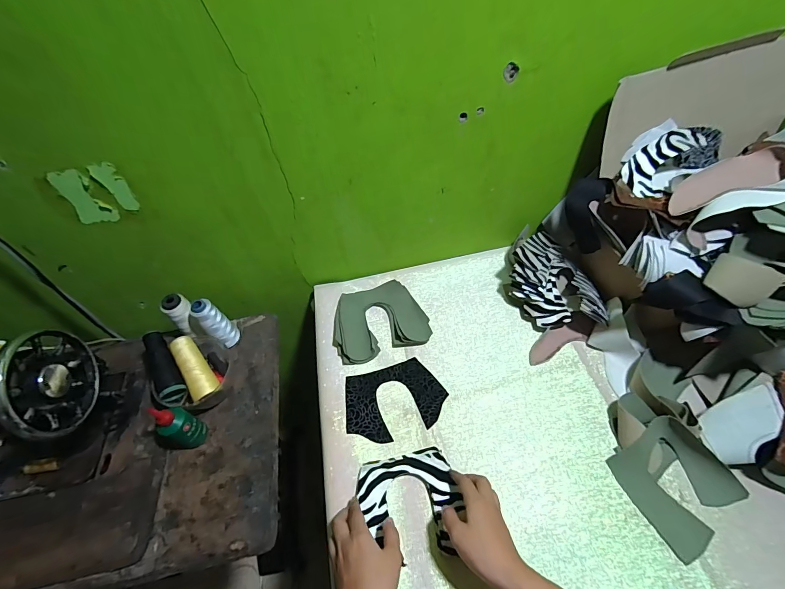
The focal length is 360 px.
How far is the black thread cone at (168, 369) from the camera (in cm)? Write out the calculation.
Edges: (148, 333), (176, 406)
Actual span ≈ 12.6 cm
Span in pixels = √((176 − 148)² + (406 − 333)²) = 78 px
Distance from the camera = focal length × actual span ÷ span in pixels = 360 × 12.6 ÷ 78 = 58.2 cm
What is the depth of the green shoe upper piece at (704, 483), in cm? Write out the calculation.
Edges: (618, 450), (703, 553)
Actual span ≈ 17.0 cm
Span in pixels = √((703 − 618)² + (553 − 450)²) = 134 px
Distance from the camera = focal length × actual span ÷ span in pixels = 360 × 17.0 ÷ 134 = 45.7 cm
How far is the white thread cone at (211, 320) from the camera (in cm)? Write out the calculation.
Edges: (190, 305), (236, 344)
Actual span ≈ 10.5 cm
Span in pixels = √((236 − 190)² + (344 − 305)²) = 60 px
Distance from the camera = focal length × actual span ÷ span in pixels = 360 × 10.5 ÷ 60 = 63.0 cm
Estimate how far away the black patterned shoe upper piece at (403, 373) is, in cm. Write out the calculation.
Edges: (345, 395), (448, 395)
Actual span ≈ 16.5 cm
Span in pixels = 448 − 345 = 103 px
Distance from the camera = focal length × actual span ÷ span in pixels = 360 × 16.5 ÷ 103 = 57.7 cm
